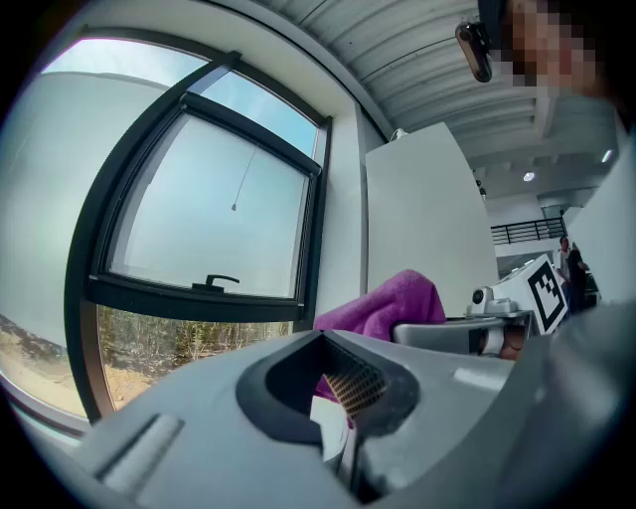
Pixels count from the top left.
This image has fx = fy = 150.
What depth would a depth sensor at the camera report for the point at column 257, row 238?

0.676 metres

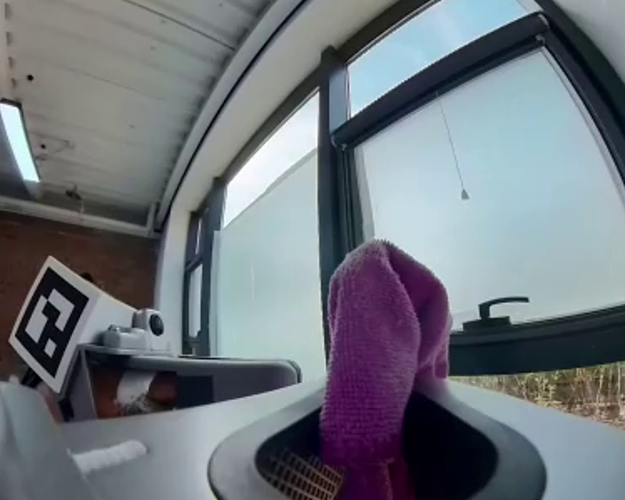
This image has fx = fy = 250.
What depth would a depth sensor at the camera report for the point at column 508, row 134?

0.511 metres

